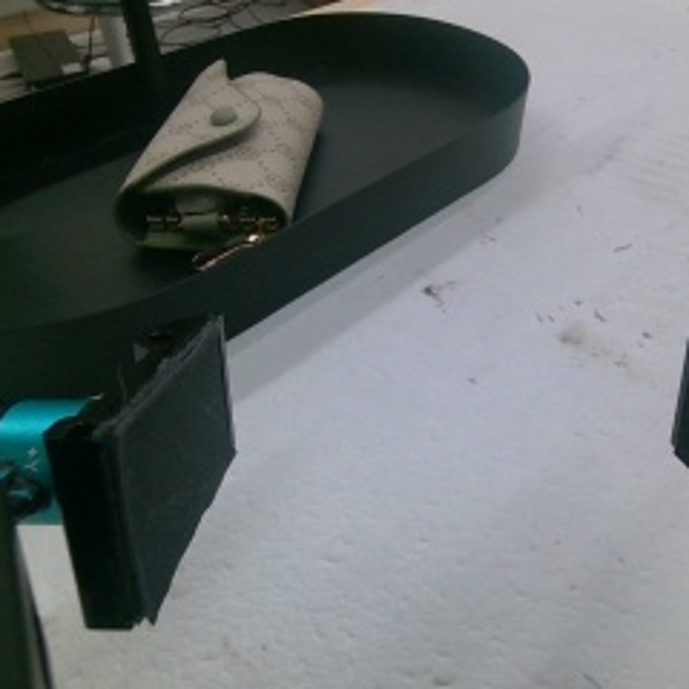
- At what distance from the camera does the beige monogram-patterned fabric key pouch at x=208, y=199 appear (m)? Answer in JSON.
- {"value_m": 0.223}
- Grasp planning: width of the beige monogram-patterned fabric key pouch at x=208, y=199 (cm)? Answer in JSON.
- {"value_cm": 5.7}
